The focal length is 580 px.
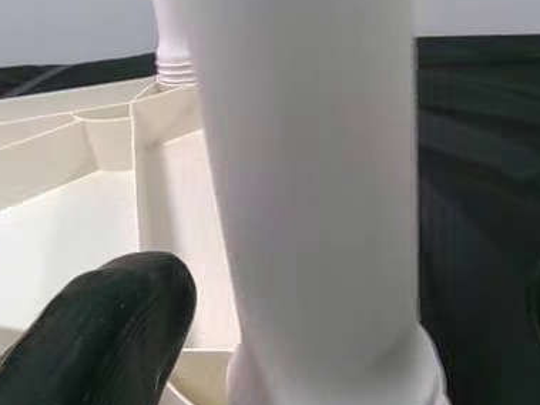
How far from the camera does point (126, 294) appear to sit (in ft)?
0.255

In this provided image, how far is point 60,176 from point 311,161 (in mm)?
312

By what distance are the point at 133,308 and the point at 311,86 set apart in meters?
0.039

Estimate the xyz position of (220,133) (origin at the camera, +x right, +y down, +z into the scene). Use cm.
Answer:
(-0.8, -1.1, 9.2)

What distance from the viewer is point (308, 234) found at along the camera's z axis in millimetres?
92

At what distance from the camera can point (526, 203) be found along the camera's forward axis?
29.3 centimetres

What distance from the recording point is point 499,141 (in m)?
0.365

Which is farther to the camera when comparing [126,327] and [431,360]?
[431,360]

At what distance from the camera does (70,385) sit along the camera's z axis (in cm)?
6.2

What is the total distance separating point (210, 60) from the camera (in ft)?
0.286

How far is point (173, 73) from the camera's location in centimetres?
40.7

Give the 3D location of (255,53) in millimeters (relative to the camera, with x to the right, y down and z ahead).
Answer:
(-2, -21, 82)

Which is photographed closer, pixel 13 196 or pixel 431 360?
pixel 431 360

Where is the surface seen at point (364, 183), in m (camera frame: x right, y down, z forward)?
(0.015, -0.003, 0.089)

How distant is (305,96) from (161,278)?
3.4cm

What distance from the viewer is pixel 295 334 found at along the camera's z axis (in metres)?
0.102

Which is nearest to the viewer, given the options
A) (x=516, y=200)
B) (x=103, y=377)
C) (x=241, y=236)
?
(x=103, y=377)

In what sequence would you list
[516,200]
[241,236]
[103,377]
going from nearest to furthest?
1. [103,377]
2. [241,236]
3. [516,200]

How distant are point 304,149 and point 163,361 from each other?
0.038 metres

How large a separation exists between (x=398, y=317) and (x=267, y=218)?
0.108ft

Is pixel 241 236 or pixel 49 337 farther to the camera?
pixel 241 236

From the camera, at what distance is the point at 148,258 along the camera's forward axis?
0.090 meters
